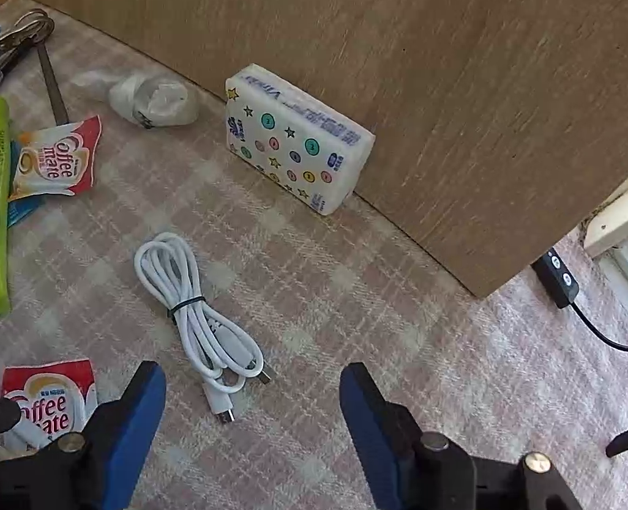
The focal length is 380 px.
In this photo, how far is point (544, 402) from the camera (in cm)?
18.6

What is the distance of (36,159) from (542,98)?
0.262 m

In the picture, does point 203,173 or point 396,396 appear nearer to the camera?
point 396,396

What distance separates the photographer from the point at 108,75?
188 mm

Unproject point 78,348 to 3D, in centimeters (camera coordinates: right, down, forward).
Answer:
(-11.2, 4.5, 15.2)

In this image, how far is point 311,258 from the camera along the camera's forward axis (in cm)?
19.2

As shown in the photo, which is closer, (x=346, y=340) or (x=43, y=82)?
(x=346, y=340)

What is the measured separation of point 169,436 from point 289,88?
0.170 m

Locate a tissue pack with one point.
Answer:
[294, 145]

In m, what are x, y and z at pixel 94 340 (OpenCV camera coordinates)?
(-0.104, 0.041, 0.155)

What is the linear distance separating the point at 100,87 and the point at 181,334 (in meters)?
0.161

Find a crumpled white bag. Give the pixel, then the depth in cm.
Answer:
(153, 99), 18.1 cm

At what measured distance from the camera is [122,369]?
15.3cm

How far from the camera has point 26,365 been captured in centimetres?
13.1

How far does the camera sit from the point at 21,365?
0.141m

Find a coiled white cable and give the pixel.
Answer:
[196, 316]

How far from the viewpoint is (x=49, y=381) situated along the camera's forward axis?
13.4cm

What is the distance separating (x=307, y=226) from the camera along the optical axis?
0.652 ft

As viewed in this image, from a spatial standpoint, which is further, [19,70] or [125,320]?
[19,70]

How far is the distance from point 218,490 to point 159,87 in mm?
205
